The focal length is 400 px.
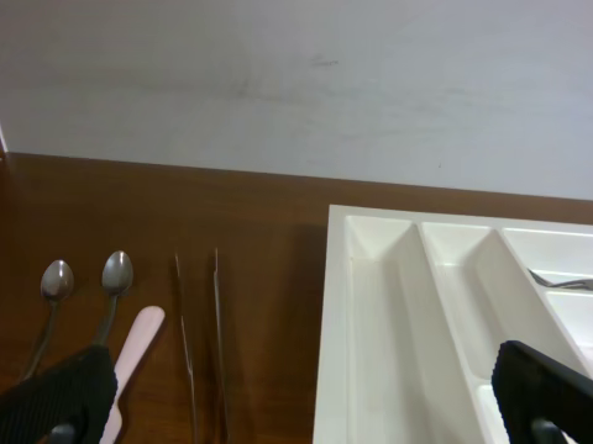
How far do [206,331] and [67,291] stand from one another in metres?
0.14

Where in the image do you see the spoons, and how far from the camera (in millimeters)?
(57, 280), 367 millimeters

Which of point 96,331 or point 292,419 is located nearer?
point 292,419

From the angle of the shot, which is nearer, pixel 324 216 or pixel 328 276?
pixel 328 276

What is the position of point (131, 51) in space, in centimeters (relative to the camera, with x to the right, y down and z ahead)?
(-23.1, -24.0, 56.6)

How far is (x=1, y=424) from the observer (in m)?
0.06

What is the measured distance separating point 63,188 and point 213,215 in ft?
0.74

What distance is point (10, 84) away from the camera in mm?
612

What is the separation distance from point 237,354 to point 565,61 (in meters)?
0.54

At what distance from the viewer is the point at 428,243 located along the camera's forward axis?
1.253ft

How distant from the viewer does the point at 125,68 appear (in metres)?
0.58

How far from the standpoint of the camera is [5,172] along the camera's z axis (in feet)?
1.98

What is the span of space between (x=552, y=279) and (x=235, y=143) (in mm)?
452

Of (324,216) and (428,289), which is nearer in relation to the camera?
(428,289)

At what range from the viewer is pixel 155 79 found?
58.2 centimetres

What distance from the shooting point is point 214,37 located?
0.55 meters

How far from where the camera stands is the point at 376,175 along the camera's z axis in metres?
0.61

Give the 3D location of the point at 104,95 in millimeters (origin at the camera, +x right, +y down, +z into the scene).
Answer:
(-285, -188, 602)
